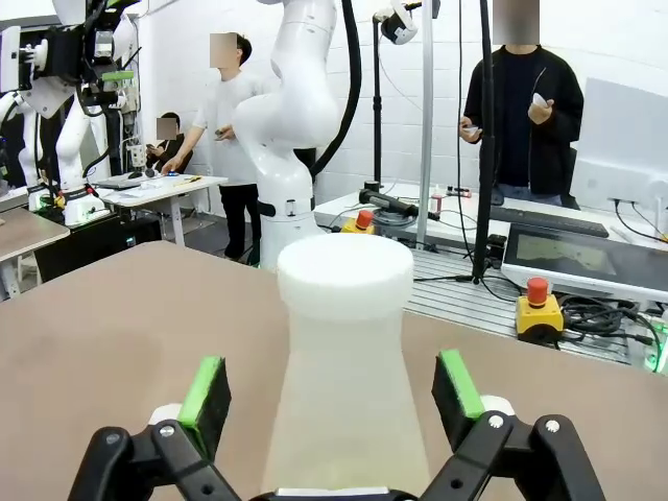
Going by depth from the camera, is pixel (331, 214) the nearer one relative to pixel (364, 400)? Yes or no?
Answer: No
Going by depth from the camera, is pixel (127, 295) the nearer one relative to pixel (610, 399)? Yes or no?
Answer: No
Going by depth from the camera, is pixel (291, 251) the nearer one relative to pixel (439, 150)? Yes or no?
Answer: Yes
